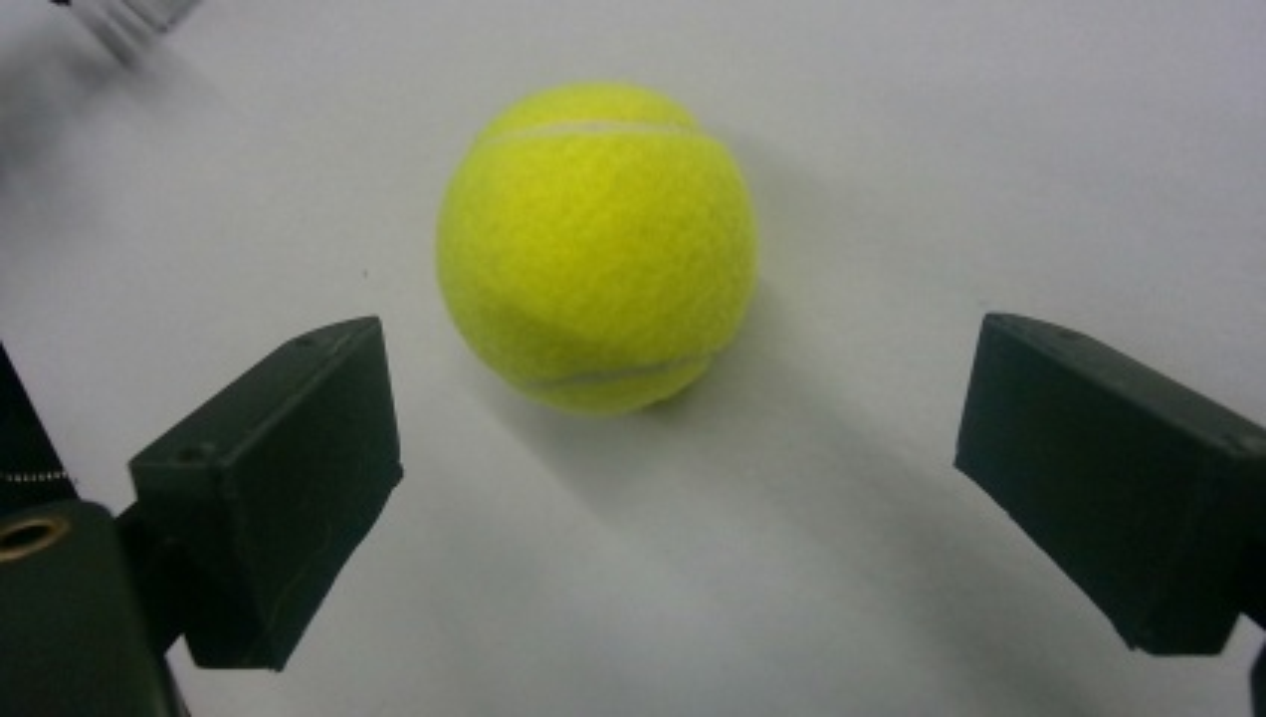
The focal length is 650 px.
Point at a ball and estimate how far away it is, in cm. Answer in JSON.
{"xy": [598, 246], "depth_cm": 10.5}
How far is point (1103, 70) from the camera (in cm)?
15.0
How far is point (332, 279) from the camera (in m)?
0.21
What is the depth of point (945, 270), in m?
0.14
